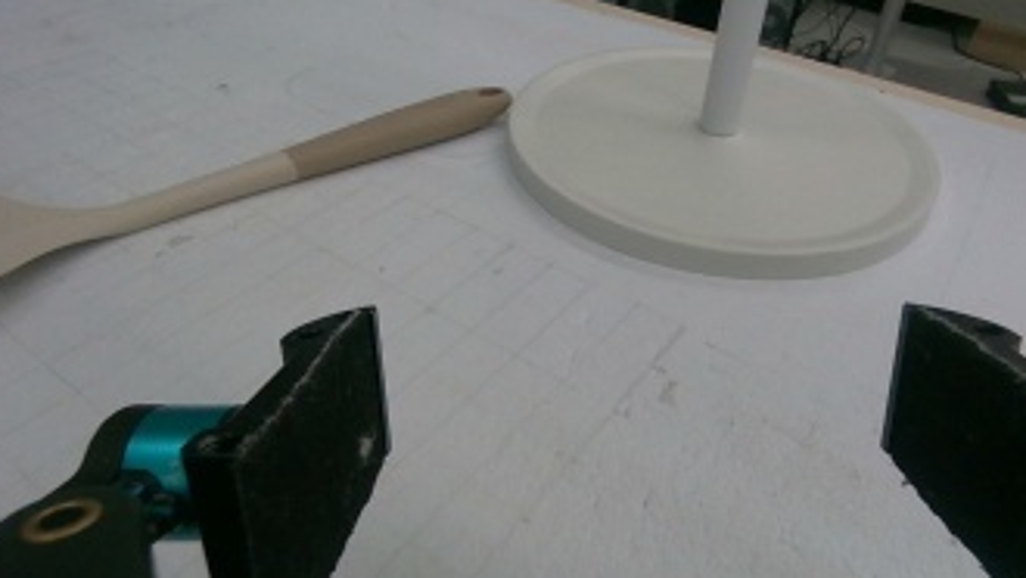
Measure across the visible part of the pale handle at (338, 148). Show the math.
Physical size ≈ 19.0 cm
Opposite edges: (94, 220), (509, 98)
Size in pixels = √((509 − 94)² + (220 − 98)²) = 433 px
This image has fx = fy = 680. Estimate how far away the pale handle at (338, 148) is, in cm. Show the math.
Distance from the camera = focal length × physical size / size in pixels = 680 × 19.0 / 433 = 29.8 cm
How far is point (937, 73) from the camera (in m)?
2.113
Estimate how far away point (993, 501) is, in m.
0.081
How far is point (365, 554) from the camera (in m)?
0.174
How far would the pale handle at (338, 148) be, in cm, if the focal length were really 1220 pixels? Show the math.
Distance from the camera = focal length × physical size / size in pixels = 1220 × 19.0 / 433 = 53.5 cm
